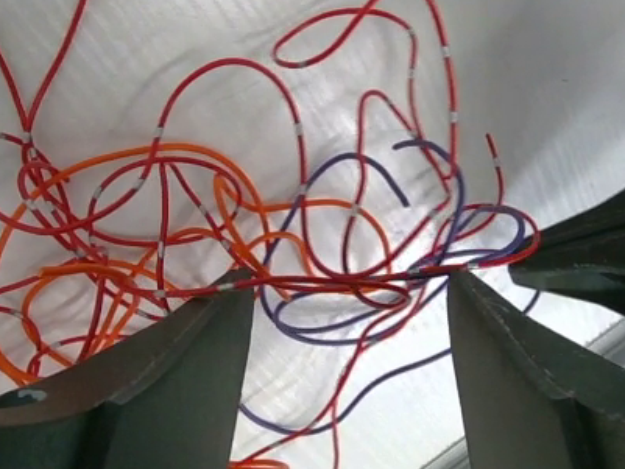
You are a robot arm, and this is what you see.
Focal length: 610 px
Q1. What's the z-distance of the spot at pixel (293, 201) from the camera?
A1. 0.19 m.

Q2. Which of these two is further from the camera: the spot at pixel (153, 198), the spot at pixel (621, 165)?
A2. The spot at pixel (621, 165).

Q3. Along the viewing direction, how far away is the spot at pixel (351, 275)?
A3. 0.20 m.

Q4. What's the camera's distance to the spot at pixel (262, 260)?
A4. 0.19 m.

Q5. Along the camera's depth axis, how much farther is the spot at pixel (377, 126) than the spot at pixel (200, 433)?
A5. 0.08 m.

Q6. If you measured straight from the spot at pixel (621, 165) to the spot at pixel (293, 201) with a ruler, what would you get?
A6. 0.13 m.

